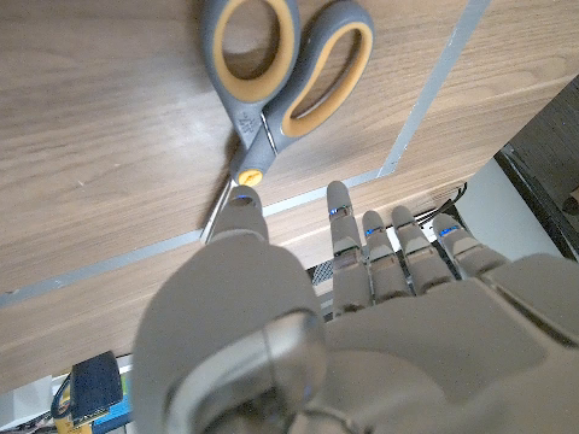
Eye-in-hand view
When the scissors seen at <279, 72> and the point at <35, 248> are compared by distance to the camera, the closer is the scissors seen at <279, 72>.
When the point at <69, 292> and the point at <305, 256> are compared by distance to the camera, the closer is the point at <69, 292>.
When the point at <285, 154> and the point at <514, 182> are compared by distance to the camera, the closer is the point at <285, 154>.
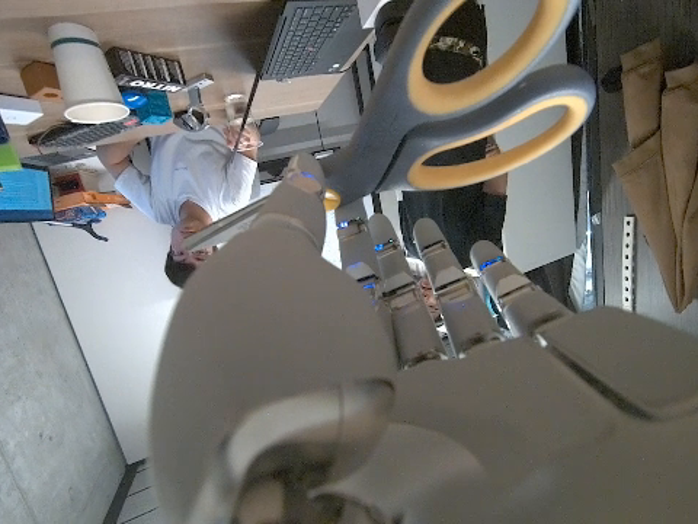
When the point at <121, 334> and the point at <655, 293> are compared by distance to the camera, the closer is the point at <655, 293>.
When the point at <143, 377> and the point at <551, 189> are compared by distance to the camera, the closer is the point at <551, 189>.
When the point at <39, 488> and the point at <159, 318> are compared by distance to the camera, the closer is the point at <39, 488>.
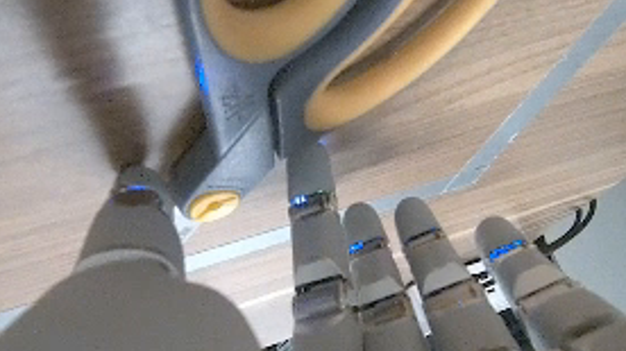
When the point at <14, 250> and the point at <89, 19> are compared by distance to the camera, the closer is the point at <89, 19>.
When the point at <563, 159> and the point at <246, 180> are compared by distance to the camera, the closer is the point at <246, 180>.
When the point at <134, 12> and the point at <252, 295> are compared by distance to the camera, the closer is the point at <134, 12>.
